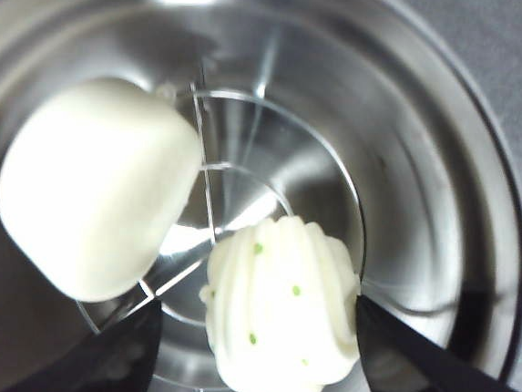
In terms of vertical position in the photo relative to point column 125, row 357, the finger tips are further up.
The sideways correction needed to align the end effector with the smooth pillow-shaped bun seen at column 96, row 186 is 4.2 centimetres left.
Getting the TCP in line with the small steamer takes 7.0 centimetres right and 2.5 centimetres up.
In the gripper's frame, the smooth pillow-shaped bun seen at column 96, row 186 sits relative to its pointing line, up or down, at 4.0 centimetres up.
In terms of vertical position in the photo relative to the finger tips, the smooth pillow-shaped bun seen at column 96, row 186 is further up.
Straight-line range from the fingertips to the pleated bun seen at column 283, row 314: 0.8 centimetres.
